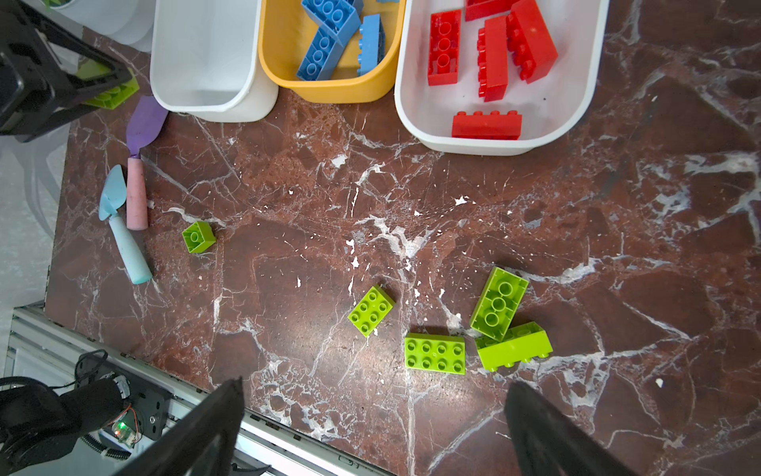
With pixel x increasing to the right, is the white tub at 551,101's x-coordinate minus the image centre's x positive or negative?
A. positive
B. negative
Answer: A.
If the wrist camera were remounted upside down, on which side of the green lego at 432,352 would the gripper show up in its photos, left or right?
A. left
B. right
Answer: B.
